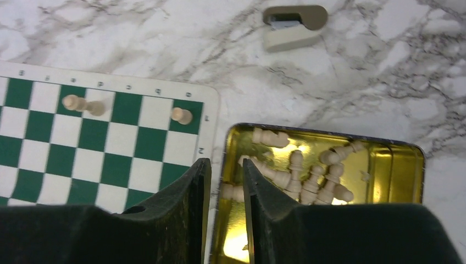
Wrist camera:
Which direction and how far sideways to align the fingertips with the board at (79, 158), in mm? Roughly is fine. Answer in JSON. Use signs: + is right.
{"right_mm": -182}
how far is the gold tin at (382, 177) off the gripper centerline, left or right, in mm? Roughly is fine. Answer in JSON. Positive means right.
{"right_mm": 160}
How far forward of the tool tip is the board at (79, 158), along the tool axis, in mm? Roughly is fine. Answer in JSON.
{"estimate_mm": 80}
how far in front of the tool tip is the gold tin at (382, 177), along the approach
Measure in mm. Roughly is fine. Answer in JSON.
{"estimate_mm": 41}
